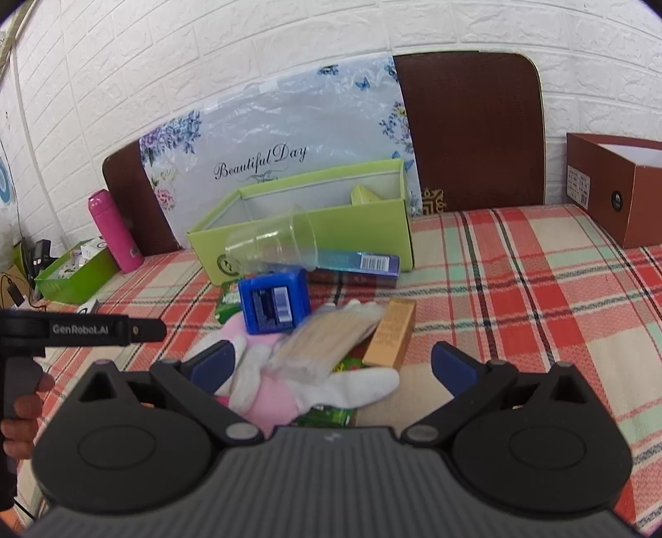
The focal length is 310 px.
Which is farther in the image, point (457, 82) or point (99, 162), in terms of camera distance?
point (99, 162)

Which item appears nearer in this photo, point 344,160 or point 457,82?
point 457,82

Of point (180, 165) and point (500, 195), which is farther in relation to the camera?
point (180, 165)

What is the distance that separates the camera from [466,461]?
1.77 inches

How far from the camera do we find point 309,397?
201 mm

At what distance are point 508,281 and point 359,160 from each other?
268mm

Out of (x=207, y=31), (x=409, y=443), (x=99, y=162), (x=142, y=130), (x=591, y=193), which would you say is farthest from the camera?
(x=99, y=162)

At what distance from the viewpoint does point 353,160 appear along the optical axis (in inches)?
17.06

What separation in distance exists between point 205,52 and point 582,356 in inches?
25.09

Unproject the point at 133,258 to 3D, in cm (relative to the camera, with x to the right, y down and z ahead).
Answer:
(-44.4, -2.3, 58.4)

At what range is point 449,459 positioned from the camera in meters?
0.048

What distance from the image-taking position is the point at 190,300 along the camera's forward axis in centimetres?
40.3

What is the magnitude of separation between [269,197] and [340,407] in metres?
0.377

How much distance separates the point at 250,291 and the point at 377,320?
0.117 m

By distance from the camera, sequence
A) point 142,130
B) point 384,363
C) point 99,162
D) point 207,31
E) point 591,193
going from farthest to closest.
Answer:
1. point 99,162
2. point 142,130
3. point 207,31
4. point 591,193
5. point 384,363

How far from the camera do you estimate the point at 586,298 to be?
0.229 meters

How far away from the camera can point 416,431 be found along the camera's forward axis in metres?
0.057

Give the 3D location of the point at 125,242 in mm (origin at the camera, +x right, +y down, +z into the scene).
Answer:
(-456, -59, 565)

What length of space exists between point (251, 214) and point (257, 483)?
0.506 meters

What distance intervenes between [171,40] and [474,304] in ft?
2.022

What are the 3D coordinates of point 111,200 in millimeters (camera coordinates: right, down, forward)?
(-472, -146, 523)

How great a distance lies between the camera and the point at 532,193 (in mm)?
396

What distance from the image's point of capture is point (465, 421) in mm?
59
